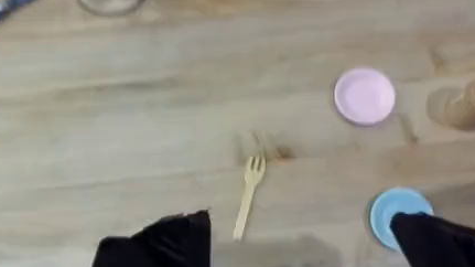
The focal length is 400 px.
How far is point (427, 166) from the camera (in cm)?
52.1
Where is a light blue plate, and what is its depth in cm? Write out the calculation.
Pixel: (403, 200)
Endpoints: (376, 236), (417, 192)
Size in the image = sqrt((417 - 376)^2 + (236 - 192)^2) = 60 px
True size ≈ 7.8 cm
Distance = focal length * true size / size in the image = 400 * 7.8 / 60 = 52.0 cm
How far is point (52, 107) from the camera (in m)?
0.546
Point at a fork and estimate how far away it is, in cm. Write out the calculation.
Pixel: (256, 161)
Endpoints: (241, 238), (258, 156)
Size in the image = sqrt((258 - 241)^2 + (238 - 156)^2) = 84 px
True size ≈ 10.9 cm
Distance = focal length * true size / size in the image = 400 * 10.9 / 84 = 51.9 cm
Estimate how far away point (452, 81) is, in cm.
54.2
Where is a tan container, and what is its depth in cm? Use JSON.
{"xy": [464, 109], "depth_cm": 49.6}
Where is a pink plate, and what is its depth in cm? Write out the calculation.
Pixel: (364, 92)
Endpoints: (334, 96), (395, 96)
Size in the image = 395 - 334 = 61 px
True size ≈ 7.9 cm
Distance = focal length * true size / size in the image = 400 * 7.9 / 61 = 51.8 cm
